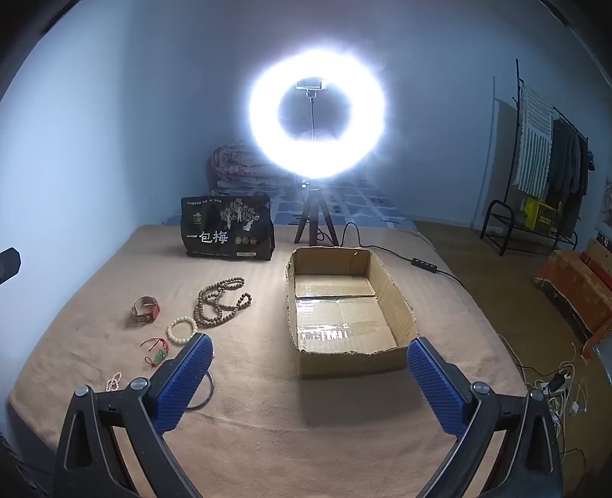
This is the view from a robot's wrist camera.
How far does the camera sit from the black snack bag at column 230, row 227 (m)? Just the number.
0.533

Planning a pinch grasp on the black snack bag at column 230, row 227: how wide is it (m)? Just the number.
0.148

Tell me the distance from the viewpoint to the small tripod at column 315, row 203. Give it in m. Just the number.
0.523

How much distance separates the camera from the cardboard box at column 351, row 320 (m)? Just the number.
0.385

